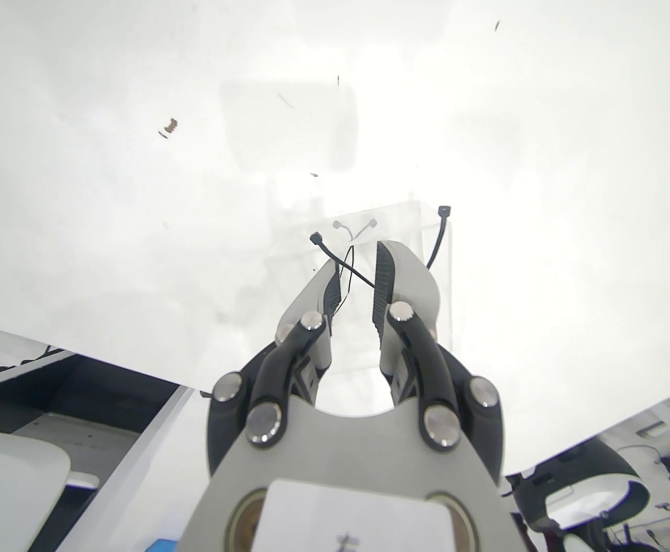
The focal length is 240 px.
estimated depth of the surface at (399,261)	0.11 meters
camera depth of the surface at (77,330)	0.18 meters
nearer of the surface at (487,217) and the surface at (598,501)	The surface at (487,217)
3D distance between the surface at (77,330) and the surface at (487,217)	0.31 meters
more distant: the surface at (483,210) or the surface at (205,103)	The surface at (483,210)
